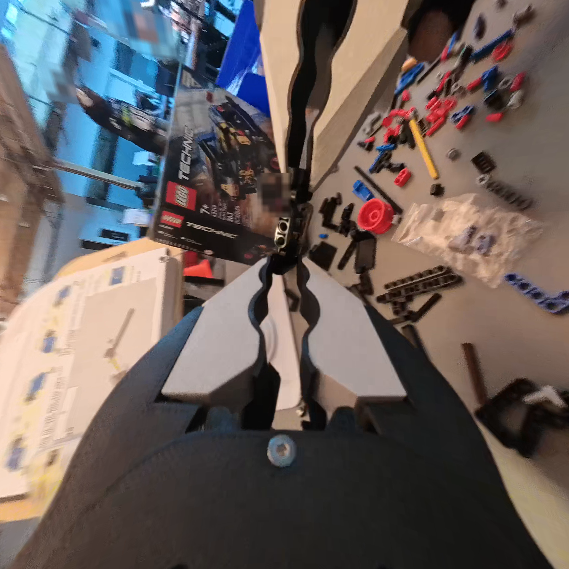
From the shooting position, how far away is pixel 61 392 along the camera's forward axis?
0.964 feet

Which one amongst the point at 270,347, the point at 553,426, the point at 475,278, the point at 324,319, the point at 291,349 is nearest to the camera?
the point at 324,319

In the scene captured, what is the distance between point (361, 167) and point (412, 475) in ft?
0.981

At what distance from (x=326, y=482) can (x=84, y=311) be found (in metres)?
0.420

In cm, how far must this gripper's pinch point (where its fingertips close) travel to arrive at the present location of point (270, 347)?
26.5

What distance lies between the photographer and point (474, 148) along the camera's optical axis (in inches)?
7.27

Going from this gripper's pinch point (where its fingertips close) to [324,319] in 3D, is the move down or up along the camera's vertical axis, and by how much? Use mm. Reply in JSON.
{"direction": "down", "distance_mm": 28}

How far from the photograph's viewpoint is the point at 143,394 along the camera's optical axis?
6.3 centimetres

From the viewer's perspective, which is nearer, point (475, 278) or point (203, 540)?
point (203, 540)

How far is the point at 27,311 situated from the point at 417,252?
580 millimetres

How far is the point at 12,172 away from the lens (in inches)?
183.86

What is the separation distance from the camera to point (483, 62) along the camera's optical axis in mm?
187

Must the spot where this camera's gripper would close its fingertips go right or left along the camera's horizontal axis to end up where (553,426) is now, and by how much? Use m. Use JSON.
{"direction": "right", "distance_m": 0.150}

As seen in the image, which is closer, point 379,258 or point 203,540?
point 203,540

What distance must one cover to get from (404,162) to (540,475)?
0.806 feet

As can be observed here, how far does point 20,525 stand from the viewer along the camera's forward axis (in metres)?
4.235

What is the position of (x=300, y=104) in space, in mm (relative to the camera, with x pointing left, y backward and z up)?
(-8, -113, 85)

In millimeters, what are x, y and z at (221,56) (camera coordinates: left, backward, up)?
(640, -2425, 2314)

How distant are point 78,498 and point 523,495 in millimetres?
219

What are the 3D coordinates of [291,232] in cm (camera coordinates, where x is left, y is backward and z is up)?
(-0.4, -12.8, 2.8)

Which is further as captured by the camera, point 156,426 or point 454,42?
point 454,42

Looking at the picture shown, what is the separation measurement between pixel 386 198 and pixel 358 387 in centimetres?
22.7

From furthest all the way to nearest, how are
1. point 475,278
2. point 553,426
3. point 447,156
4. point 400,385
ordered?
point 447,156 → point 475,278 → point 553,426 → point 400,385

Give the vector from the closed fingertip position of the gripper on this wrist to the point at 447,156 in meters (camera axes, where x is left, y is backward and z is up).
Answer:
(-0.136, -0.049, 0.092)

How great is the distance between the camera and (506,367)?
153 millimetres

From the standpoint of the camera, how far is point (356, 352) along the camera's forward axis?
0.075m

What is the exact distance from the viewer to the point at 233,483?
0.146 feet
